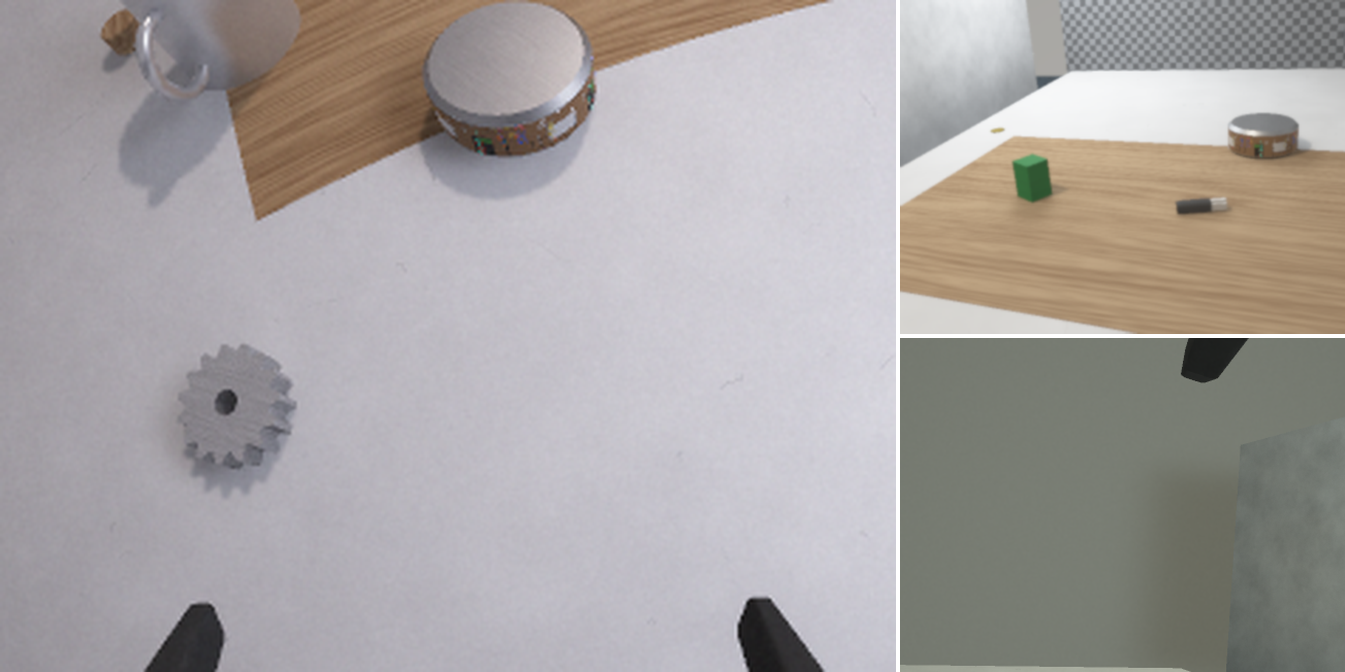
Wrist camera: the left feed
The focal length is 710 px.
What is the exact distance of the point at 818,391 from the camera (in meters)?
0.278

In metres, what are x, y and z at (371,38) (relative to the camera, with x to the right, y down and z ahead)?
(-0.048, -0.182, 0.403)

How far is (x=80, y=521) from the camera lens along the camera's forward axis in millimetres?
350

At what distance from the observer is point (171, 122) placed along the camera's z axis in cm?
42.5

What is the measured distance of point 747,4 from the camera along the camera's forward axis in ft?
1.152

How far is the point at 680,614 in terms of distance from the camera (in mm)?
264

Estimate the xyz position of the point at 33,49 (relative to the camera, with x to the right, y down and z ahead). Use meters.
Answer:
(-0.363, -0.262, 0.515)

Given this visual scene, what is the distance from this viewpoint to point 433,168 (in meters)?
0.360

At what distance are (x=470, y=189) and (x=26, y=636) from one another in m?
0.357

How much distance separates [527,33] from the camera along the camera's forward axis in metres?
0.333

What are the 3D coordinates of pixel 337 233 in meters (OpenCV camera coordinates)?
(-0.057, -0.054, 0.362)

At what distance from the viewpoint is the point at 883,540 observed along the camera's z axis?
0.250 m

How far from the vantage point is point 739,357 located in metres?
0.292
